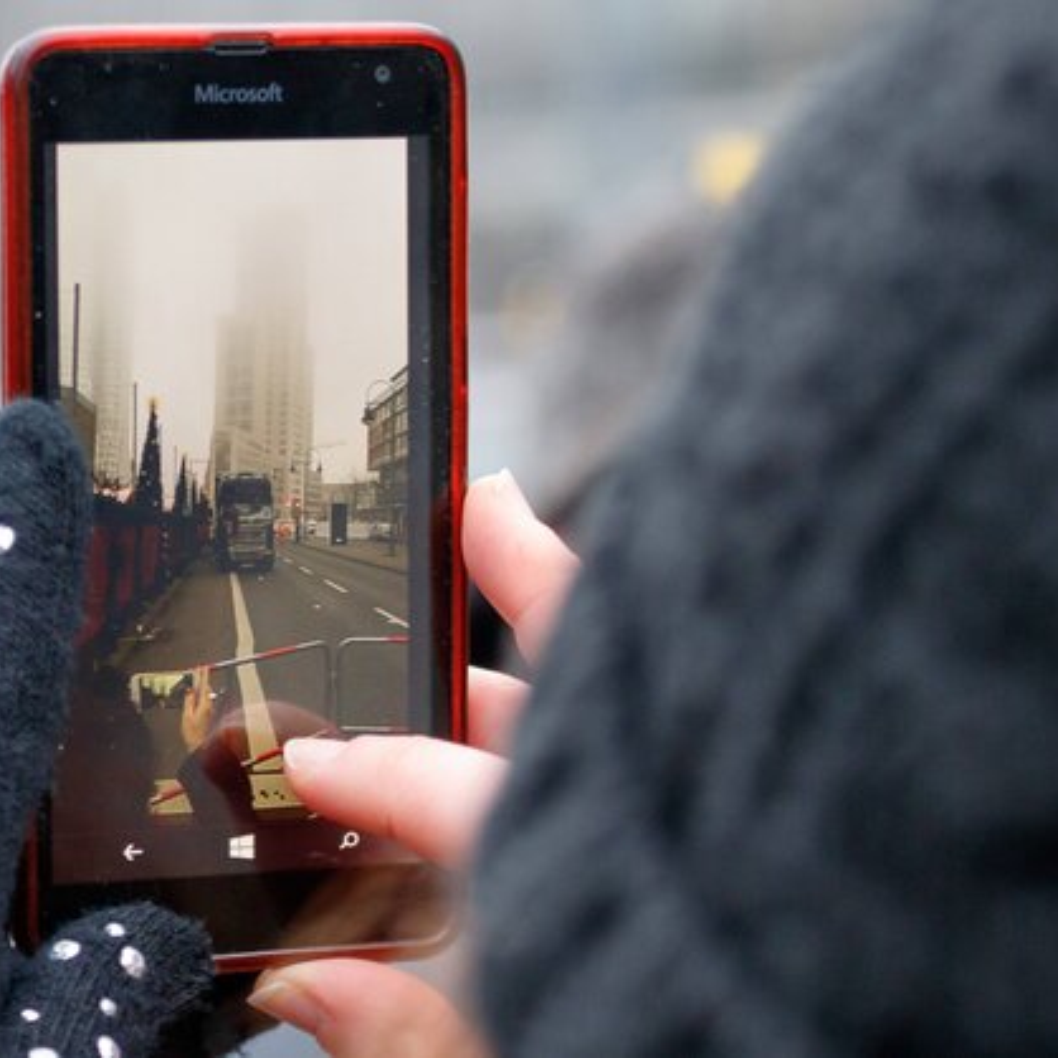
(1) Please tell me the depth of the red phone case as seen from the camera.
Solution: 493 mm
(2) the camera and the smartphone less than 900 mm apart? Write 1 for yes and 0 for no.
Solution: 1
(3) How much distance separates the camera from the point at x=937, y=143?
Solution: 278 mm
(4) The point at x=201, y=580 and the point at x=626, y=887: which of them is farther from the lens?
Solution: The point at x=201, y=580
(5) Need depth of the point at x=925, y=398 from the camera.
Solution: 274 mm
